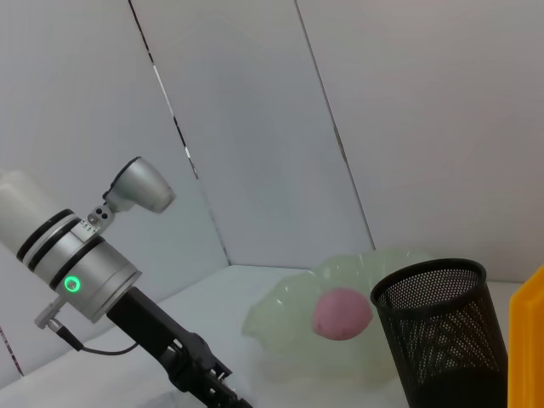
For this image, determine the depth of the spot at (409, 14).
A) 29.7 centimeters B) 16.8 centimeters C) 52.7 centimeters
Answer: C) 52.7 centimeters
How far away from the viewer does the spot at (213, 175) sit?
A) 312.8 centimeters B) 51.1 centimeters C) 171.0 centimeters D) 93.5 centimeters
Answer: D) 93.5 centimeters
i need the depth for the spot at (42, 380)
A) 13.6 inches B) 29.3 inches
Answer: B) 29.3 inches
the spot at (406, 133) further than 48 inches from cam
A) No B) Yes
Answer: A) No
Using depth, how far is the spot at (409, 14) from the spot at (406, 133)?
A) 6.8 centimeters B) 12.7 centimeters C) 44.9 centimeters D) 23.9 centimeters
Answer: B) 12.7 centimeters
